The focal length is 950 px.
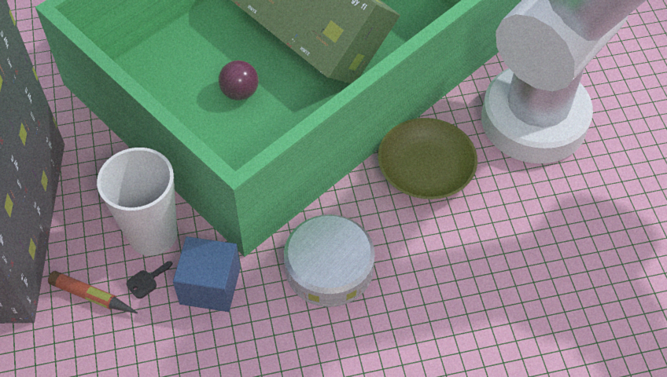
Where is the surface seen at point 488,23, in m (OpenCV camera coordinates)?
(0.162, -0.173, 0.991)

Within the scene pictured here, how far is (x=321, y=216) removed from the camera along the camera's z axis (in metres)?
0.903

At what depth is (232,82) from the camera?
987 mm

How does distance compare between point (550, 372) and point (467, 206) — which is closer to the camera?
point (550, 372)

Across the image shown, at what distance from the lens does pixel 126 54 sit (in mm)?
1055

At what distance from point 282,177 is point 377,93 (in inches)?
4.88

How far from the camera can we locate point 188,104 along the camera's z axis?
1.017 m

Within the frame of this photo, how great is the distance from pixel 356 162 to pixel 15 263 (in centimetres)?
34.6

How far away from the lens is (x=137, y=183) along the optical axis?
900 mm

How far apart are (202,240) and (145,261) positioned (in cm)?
7.7

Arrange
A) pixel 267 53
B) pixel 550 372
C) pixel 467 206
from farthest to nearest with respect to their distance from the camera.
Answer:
pixel 267 53
pixel 467 206
pixel 550 372

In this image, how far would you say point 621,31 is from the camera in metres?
1.079

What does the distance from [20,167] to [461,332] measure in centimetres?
42.6

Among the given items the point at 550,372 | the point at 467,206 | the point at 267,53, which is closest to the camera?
the point at 550,372

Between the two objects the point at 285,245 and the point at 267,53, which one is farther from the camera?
the point at 267,53

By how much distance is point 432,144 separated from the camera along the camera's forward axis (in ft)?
3.237

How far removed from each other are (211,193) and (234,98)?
163 mm

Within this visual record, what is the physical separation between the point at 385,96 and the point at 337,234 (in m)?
0.143

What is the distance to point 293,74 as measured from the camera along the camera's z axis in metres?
1.040

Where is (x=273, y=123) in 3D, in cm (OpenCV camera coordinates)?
(-6.4, -6.9, 100.3)

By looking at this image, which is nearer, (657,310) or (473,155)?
(657,310)

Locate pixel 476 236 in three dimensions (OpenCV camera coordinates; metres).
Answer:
(0.140, 0.047, 0.931)

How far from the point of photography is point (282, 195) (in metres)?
0.894
